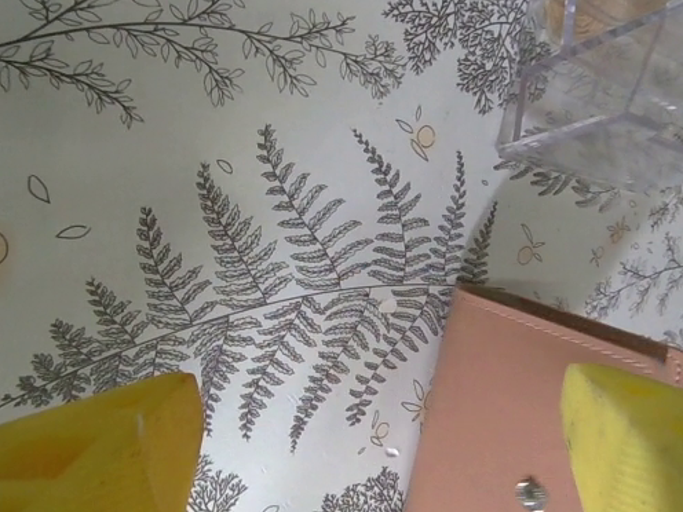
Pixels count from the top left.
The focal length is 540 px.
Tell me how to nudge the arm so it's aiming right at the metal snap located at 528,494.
Move 4.5cm to the right and 7.6cm down.
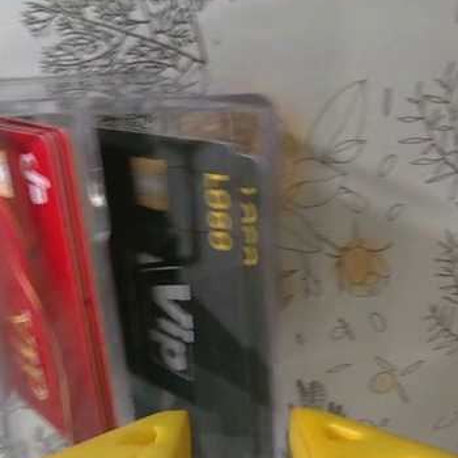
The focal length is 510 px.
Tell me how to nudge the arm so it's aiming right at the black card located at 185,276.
Move 1.1cm to the left and 1.9cm up.
